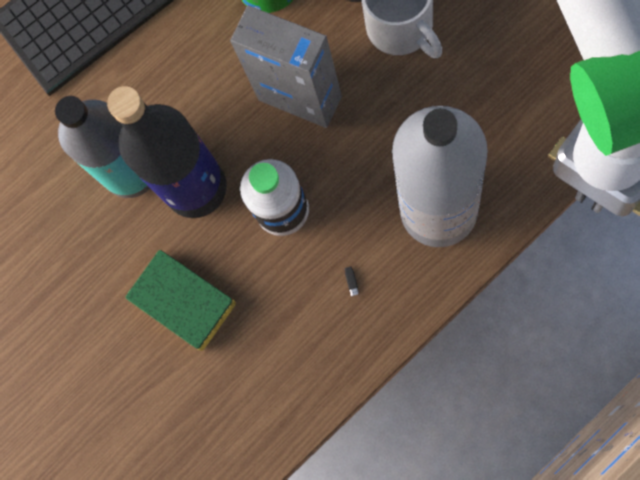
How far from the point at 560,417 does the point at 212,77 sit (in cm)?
99.1

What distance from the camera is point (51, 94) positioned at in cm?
131.8

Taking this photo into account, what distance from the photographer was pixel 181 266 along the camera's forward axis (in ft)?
4.043

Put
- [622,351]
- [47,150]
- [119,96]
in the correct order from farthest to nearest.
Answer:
[622,351], [47,150], [119,96]

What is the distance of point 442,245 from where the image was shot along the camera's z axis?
4.019ft

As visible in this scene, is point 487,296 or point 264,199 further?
point 487,296

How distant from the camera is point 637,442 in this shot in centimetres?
115.6

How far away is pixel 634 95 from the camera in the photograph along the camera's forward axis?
2.573 feet

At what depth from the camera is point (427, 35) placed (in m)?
1.208

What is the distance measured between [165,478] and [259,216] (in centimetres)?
31.2

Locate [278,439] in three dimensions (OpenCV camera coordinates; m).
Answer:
(-0.046, 0.221, 1.207)

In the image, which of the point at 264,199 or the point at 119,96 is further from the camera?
the point at 264,199

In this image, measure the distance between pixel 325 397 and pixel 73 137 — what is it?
1.292ft

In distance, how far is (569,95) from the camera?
1.254m

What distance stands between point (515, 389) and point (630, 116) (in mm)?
1235

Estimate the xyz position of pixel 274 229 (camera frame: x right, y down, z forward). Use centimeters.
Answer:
(-5.1, -1.2, 122.4)

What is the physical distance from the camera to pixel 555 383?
6.420ft

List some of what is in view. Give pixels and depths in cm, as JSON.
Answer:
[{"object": "bottle", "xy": [439, 174], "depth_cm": 98.4}]
